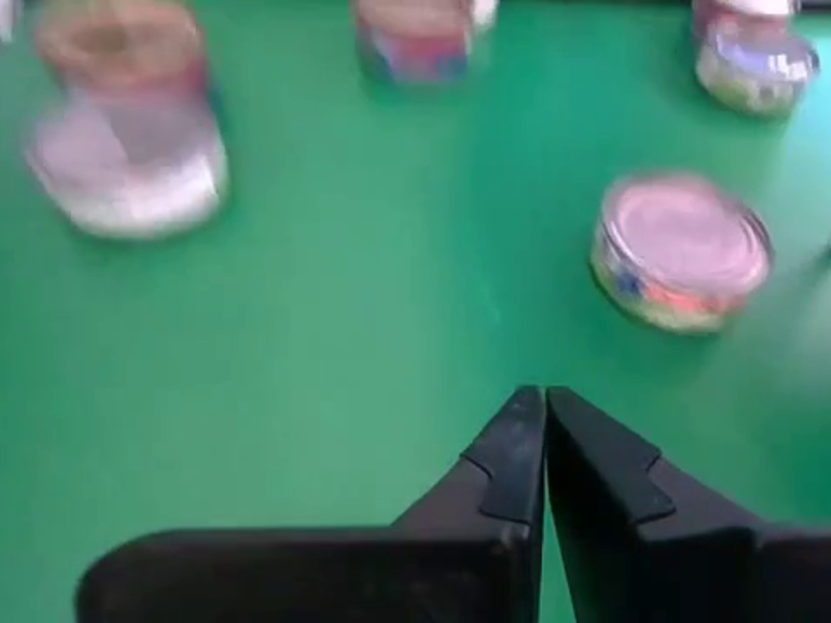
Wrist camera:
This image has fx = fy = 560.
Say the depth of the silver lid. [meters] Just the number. 0.275
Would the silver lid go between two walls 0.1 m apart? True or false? true
